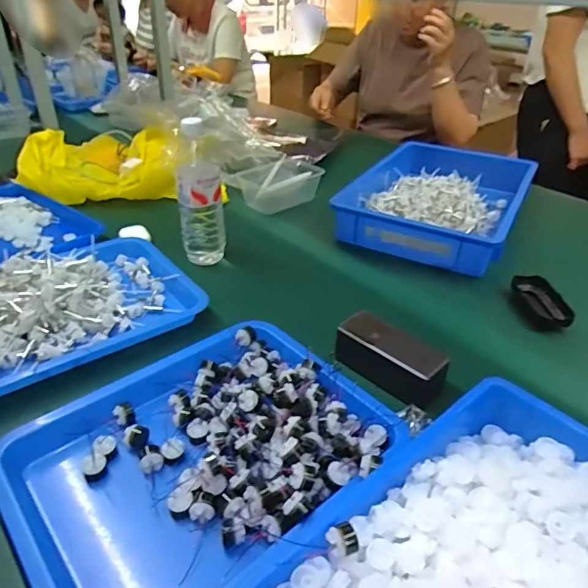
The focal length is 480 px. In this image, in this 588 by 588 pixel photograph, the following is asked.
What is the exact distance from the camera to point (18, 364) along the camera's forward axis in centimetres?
57.9

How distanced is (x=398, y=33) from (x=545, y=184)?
2.170ft

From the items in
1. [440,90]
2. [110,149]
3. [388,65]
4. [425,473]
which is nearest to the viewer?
[425,473]

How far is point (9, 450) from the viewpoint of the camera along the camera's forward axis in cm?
45.6

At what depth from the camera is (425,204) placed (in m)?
0.912

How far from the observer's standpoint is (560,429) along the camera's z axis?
46.0 centimetres

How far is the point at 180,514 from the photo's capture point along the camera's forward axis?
422 mm

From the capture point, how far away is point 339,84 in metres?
1.650

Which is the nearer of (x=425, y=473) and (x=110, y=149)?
(x=425, y=473)

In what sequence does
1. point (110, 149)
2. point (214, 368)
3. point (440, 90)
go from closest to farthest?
point (214, 368) < point (110, 149) < point (440, 90)

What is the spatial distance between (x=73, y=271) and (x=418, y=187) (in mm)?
660

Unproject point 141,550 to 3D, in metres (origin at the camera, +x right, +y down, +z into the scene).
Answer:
(-0.128, 0.216, 0.408)

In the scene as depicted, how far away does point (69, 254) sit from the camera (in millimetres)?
754

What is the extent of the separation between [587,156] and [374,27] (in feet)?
2.470

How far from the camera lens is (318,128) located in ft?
5.219

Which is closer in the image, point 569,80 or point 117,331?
point 117,331

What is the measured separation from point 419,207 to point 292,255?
0.261 m

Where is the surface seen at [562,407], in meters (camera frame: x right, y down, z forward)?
(0.467, 0.196, 0.842)

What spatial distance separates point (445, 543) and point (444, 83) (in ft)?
4.139

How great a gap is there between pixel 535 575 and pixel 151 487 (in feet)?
1.051

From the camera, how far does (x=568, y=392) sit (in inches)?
32.98

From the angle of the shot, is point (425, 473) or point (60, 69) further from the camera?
point (60, 69)

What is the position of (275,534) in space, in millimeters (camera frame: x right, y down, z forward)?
(-15, 197, 396)
